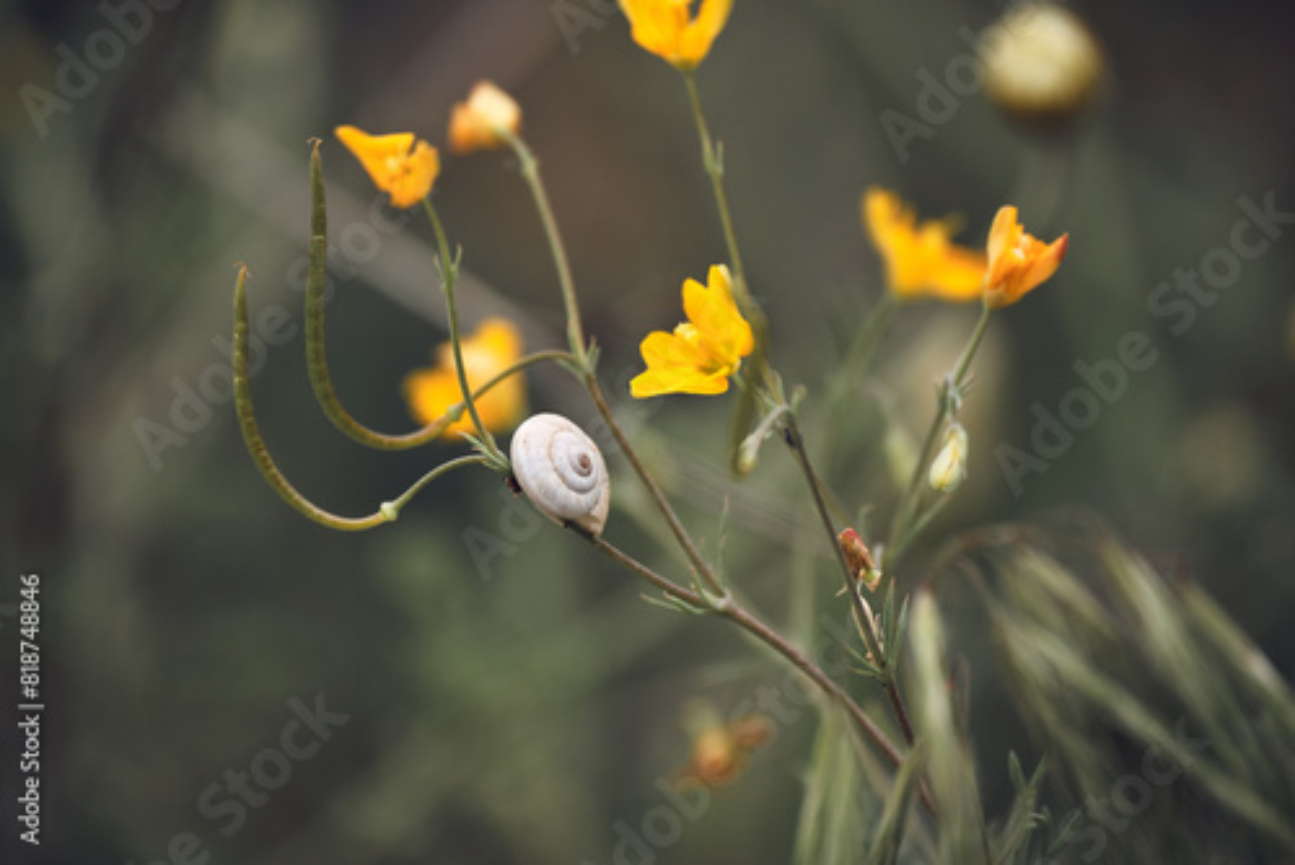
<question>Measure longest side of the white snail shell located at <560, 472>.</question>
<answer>1.2 centimeters</answer>
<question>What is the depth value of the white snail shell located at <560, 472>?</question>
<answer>17.0 centimeters</answer>
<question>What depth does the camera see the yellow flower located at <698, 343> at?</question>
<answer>18.3 centimeters</answer>
